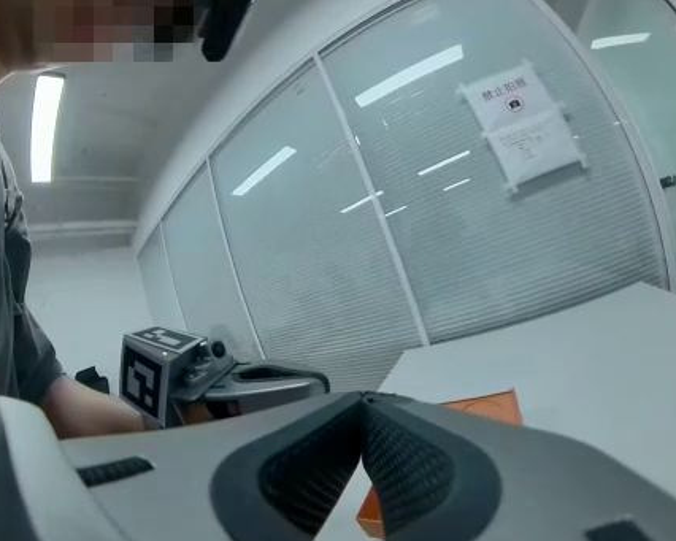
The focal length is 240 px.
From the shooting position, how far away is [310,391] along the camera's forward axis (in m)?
0.191

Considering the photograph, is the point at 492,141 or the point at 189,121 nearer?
the point at 492,141

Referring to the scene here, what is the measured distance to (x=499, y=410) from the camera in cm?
33.6

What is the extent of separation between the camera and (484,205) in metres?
0.814

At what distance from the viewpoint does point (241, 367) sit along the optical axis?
236 millimetres

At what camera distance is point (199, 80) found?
5.601 feet

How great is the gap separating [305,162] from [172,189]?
1661 mm

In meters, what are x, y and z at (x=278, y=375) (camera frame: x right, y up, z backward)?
(-0.064, -0.111, -0.240)

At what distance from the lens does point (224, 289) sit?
1.697 m

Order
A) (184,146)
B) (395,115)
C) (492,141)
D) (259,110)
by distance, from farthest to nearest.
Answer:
(184,146) > (259,110) > (395,115) > (492,141)

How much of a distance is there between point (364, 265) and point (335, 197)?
0.361 m

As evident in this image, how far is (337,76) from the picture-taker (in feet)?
3.484

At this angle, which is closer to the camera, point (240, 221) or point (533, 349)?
point (533, 349)

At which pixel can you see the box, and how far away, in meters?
(495, 408), 0.344 meters

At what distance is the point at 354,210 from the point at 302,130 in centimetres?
56.3

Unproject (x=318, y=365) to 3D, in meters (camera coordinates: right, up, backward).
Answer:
(-0.120, -0.550, -1.328)

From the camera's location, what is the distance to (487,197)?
80.3 centimetres

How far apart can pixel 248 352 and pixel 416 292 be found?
129.8 cm
